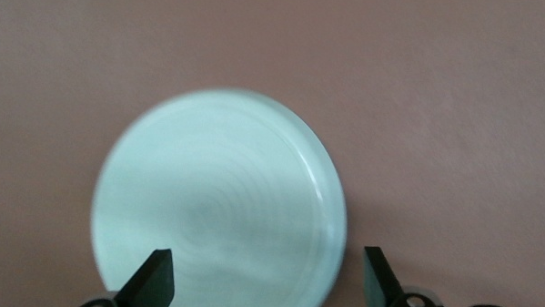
**Question:** right of the claw: the plate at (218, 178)? Answer in JSON.
**Answer:** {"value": false}

**Question:** As seen by the hand camera, should the hand move up or down to line up on the plate? Answer in JSON.
**Answer:** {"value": "up"}

**Question:** how far ahead along the gripper direction is the plate
Give it in m. Answer in JSON.
**Answer:** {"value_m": 0.065}

